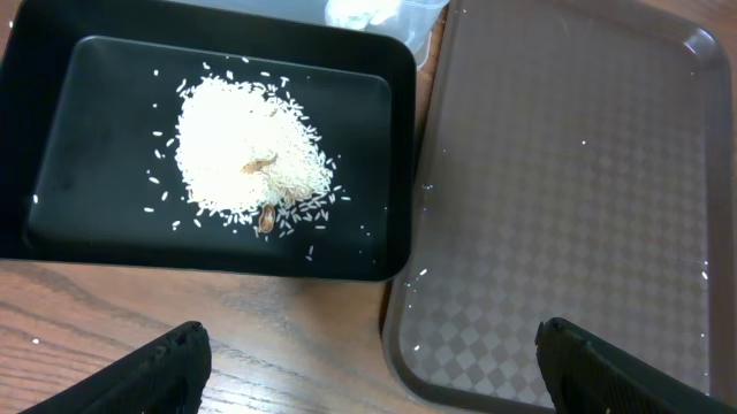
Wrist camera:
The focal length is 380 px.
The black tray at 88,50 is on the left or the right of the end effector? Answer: left
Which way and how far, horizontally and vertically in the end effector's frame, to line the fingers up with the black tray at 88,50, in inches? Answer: left 8.6 / up 2.2
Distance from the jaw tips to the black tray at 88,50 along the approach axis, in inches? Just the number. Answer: 9.3
